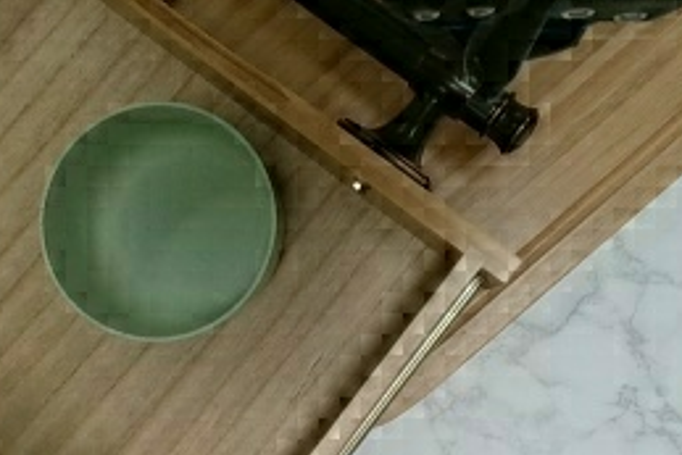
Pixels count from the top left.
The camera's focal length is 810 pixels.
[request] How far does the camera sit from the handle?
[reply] 36.7 centimeters
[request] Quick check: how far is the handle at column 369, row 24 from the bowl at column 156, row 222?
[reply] 14.9 centimeters
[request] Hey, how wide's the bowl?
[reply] 11.5 centimeters
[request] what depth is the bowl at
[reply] 41.9 centimeters
